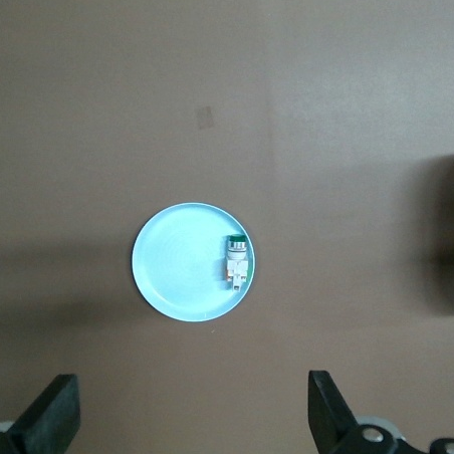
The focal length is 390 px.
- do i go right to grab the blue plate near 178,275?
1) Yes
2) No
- 2) No
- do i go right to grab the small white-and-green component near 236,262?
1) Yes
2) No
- 1) Yes
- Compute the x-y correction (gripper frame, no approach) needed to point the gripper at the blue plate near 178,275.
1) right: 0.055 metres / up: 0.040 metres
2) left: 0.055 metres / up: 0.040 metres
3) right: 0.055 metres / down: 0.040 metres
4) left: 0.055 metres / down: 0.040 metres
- 4) left: 0.055 metres / down: 0.040 metres
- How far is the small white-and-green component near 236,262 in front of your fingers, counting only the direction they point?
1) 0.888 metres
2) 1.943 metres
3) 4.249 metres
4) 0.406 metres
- 4) 0.406 metres
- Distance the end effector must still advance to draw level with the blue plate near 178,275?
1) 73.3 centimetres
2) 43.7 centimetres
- 2) 43.7 centimetres
